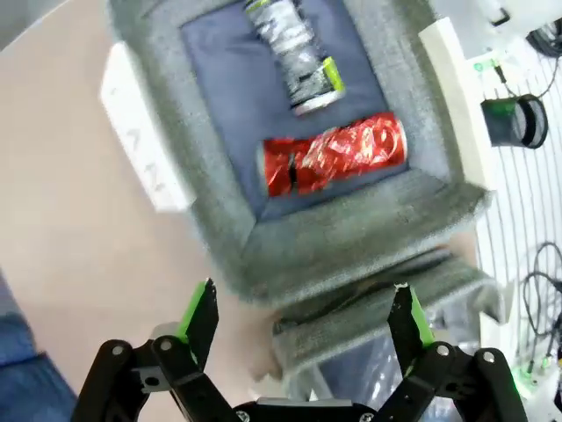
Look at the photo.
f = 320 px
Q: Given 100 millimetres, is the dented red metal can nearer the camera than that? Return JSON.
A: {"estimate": false}
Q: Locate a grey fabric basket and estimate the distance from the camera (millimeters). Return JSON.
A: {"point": [369, 230], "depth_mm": 277}
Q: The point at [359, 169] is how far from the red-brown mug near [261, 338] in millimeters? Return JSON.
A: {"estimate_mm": null}
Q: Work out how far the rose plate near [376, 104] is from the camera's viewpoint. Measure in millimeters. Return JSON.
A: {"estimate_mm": null}
